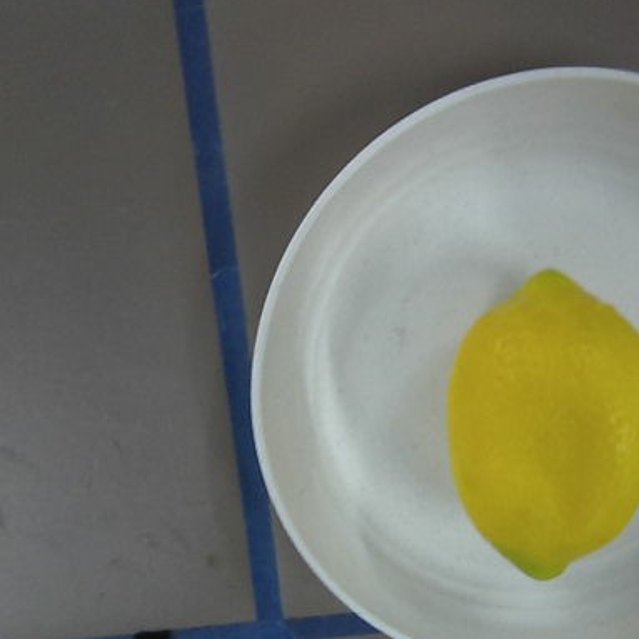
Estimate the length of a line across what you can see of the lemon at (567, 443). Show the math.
Actual size: about 7.2 cm
Opposite edges: (475, 324), (628, 522)
Apparent size = sqrt((628 - 475)^2 + (522 - 324)^2) = 250 px
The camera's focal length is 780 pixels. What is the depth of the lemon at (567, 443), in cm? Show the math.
Depth = focal length * actual size / apparent size = 780 * 7.2 / 250 = 22.5 cm
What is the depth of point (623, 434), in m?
0.211
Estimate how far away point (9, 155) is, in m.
0.257
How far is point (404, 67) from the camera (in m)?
0.255
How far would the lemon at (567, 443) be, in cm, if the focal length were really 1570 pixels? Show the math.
Depth = focal length * actual size / apparent size = 1570 * 7.2 / 250 = 45.2 cm
